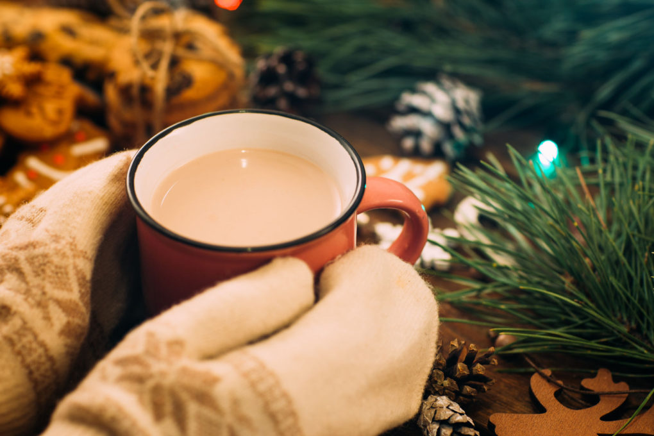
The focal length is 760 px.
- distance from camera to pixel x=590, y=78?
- about 17.2 inches
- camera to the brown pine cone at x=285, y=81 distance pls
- about 17.3 inches
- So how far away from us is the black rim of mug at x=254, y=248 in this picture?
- about 10.0 inches
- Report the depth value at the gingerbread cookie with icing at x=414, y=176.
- about 15.9 inches
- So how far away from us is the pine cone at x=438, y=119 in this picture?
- about 16.3 inches
